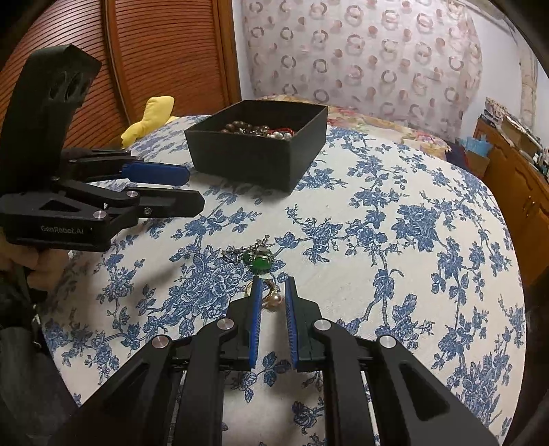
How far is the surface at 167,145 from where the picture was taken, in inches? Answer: 12.7 in or so.
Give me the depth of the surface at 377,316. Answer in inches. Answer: 4.7 in or so.
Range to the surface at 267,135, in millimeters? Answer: 225 mm.
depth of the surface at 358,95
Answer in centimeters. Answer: Looks like 157.2 cm.
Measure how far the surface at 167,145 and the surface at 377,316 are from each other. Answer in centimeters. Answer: About 39.1 cm, straight-line.
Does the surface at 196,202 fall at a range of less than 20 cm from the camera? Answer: yes
